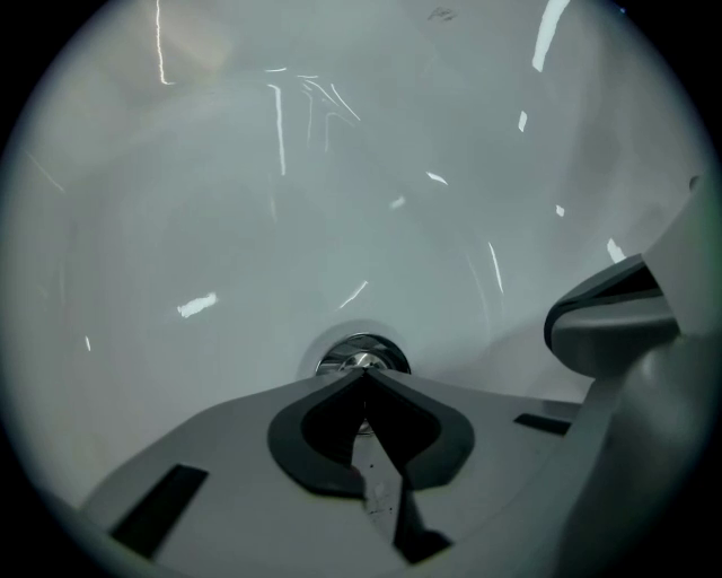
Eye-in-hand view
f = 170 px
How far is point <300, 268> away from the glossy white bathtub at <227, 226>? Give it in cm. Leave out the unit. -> 6.9
